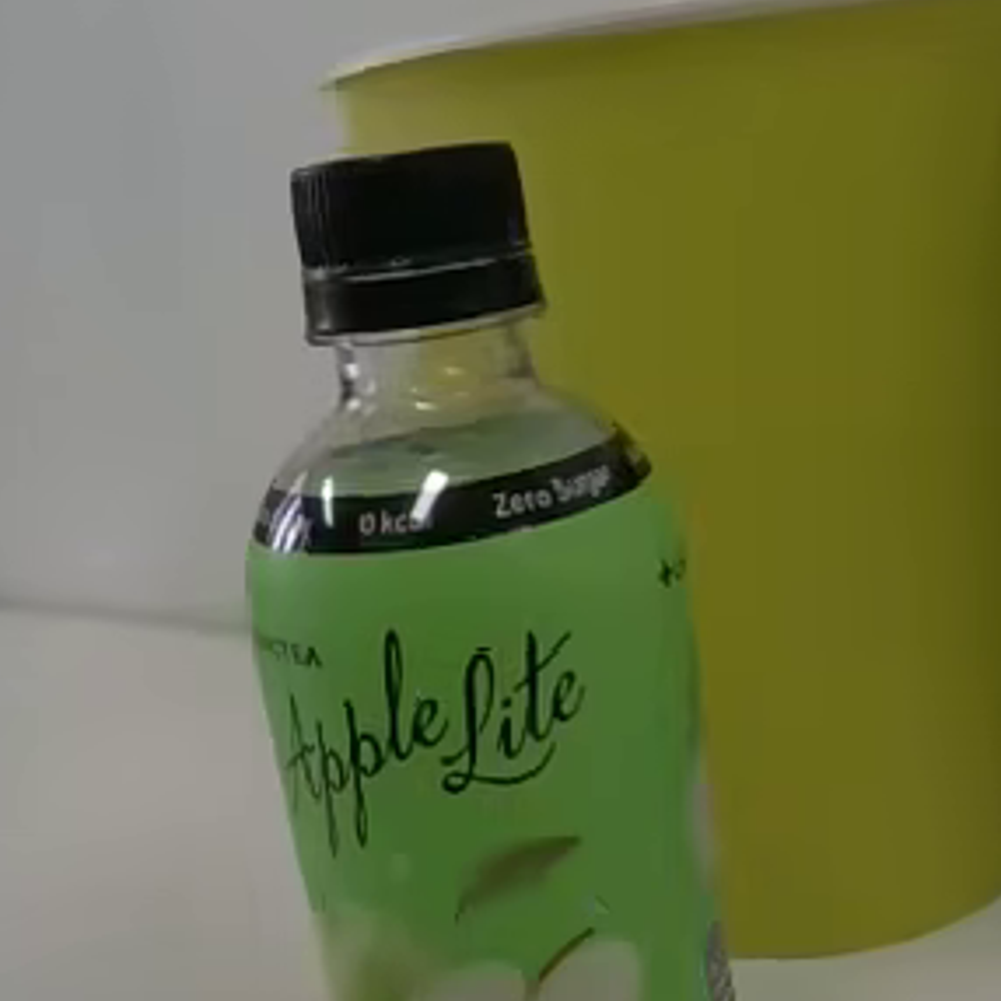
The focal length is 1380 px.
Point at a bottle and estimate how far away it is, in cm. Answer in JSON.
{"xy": [474, 645], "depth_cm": 16.7}
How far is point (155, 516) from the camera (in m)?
0.691
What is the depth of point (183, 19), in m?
0.553
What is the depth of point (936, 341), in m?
0.301
